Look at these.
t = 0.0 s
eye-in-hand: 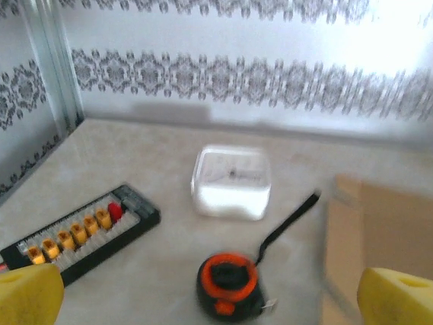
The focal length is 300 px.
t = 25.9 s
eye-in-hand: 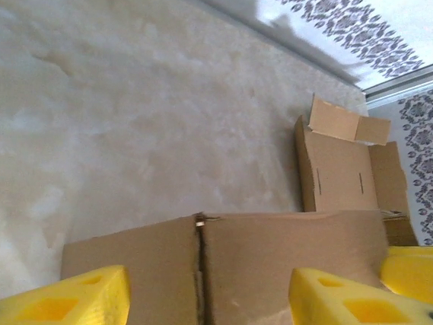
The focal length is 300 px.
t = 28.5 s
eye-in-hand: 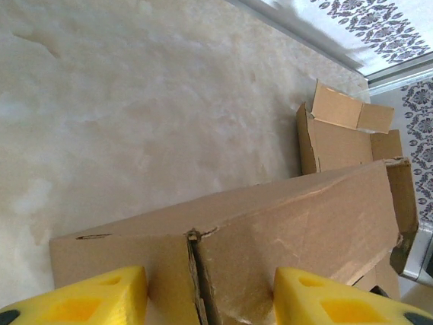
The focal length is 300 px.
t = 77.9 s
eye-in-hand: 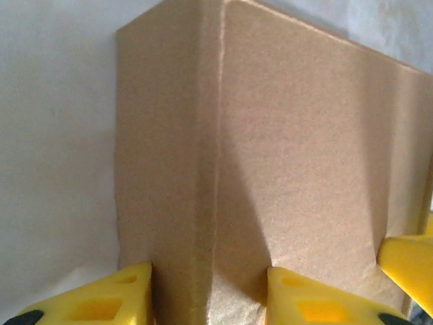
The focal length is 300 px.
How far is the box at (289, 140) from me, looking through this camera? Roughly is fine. About 0.09 m from the camera.
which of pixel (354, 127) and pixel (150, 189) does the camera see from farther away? Farther: pixel (354, 127)
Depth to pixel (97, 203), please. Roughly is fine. Maybe 0.10 m.
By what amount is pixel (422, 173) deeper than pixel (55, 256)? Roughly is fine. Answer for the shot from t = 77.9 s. 0.07 m behind.
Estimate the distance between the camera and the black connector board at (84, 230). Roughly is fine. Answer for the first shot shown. Roughly 0.30 m from the viewpoint.
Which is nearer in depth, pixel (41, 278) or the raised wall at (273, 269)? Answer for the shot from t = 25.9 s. The raised wall at (273, 269) is closest.
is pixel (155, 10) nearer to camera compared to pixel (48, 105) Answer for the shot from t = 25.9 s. no
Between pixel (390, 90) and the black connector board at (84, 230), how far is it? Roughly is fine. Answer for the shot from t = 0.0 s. About 0.47 m apart.
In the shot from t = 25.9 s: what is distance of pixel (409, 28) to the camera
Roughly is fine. 0.48 m.
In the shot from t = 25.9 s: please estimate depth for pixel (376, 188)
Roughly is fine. Around 0.57 m.
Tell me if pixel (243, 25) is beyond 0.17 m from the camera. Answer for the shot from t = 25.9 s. yes
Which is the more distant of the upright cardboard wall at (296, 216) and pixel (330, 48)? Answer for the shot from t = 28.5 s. I think pixel (330, 48).
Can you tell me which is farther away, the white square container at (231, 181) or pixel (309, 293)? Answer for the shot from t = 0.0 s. That would be the white square container at (231, 181).
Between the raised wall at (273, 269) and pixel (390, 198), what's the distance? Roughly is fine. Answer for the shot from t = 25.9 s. Approximately 0.52 m.
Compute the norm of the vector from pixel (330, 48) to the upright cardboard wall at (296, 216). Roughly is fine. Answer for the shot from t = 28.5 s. Best guess: 0.50 m.
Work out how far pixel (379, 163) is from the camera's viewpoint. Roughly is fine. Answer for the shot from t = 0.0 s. Estimated at 0.45 m.
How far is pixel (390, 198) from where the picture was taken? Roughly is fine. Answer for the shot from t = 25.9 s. Approximately 0.55 m.
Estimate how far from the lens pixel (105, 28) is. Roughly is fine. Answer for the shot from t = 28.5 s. Maybe 0.24 m.
